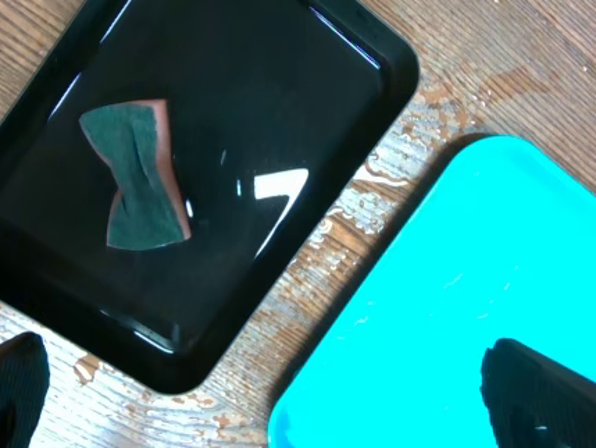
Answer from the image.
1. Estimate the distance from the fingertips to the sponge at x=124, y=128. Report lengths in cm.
The sponge at x=124, y=128 sits 21.0 centimetres from the gripper's fingertips.
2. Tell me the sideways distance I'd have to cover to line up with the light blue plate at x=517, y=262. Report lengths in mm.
The left/right displacement of the light blue plate at x=517, y=262 relative to the tool tip is 195 millimetres right.
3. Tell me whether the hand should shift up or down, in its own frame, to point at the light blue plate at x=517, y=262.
In the end effector's frame, the vertical direction toward the light blue plate at x=517, y=262 is down.
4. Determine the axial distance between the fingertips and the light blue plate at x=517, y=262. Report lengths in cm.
In the gripper's forward direction, the gap from the tips to the light blue plate at x=517, y=262 measures 22.4 centimetres.
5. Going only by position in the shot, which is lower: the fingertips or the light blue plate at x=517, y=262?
In the shot, the fingertips appear lower than the light blue plate at x=517, y=262.
